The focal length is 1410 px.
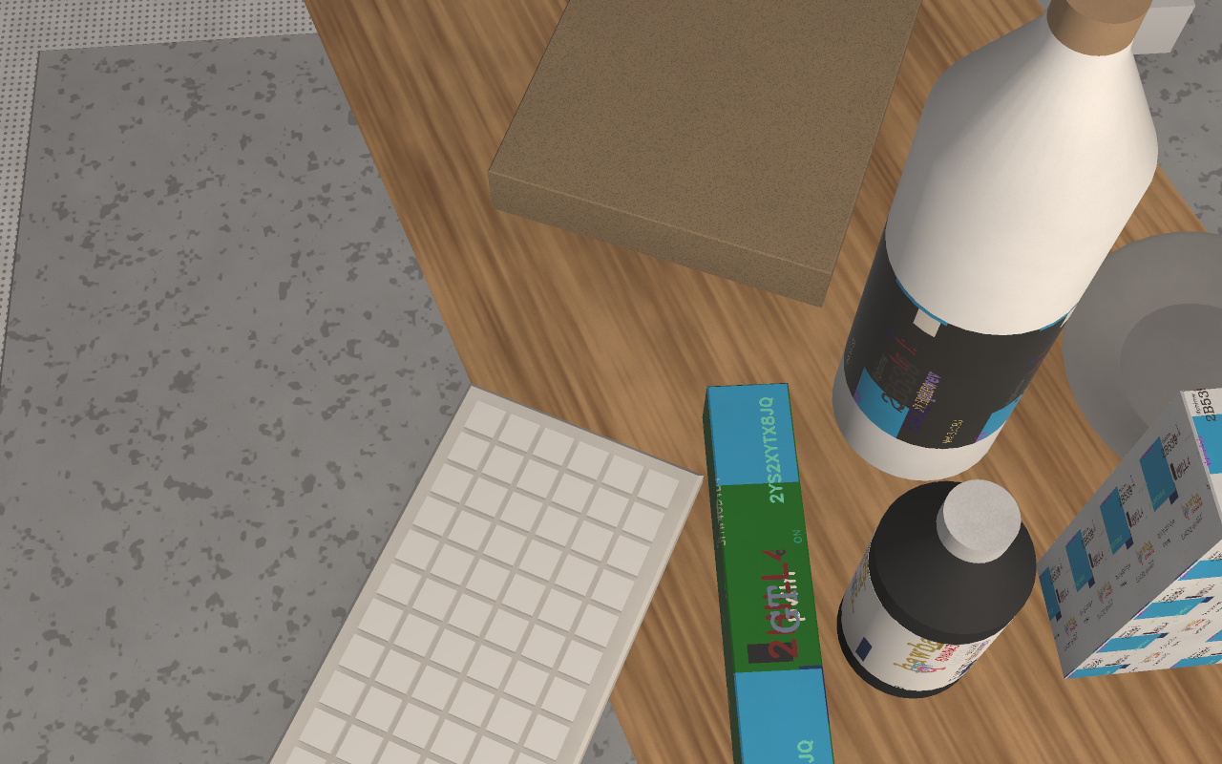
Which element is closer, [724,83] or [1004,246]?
[1004,246]

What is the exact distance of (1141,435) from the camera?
720 mm

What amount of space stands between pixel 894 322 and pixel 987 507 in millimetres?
101

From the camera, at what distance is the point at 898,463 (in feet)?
2.31

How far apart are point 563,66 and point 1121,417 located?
1.164 ft

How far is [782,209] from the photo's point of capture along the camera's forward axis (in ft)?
2.45

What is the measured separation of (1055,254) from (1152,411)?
0.25 meters

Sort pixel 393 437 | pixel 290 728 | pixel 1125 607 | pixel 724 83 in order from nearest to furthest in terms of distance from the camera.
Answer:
pixel 1125 607 < pixel 290 728 < pixel 393 437 < pixel 724 83

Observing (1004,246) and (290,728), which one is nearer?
(1004,246)

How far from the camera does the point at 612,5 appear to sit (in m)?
0.81

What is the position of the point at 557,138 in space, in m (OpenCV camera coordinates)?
(-0.029, -0.132, 0.767)

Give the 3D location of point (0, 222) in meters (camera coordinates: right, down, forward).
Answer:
(-0.761, -0.198, 1.755)

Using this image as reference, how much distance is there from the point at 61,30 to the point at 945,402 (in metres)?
1.61

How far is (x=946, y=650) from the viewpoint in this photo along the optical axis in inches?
23.42

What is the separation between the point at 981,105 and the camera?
503 millimetres

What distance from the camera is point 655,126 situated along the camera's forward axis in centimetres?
77.2

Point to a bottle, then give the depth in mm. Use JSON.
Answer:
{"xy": [936, 586], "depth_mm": 566}

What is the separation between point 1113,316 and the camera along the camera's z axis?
2.462 ft
